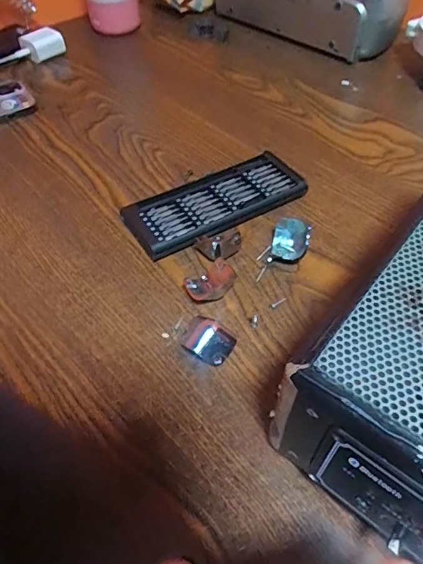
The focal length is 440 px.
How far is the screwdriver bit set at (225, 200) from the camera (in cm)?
37.7
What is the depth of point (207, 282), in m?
0.314
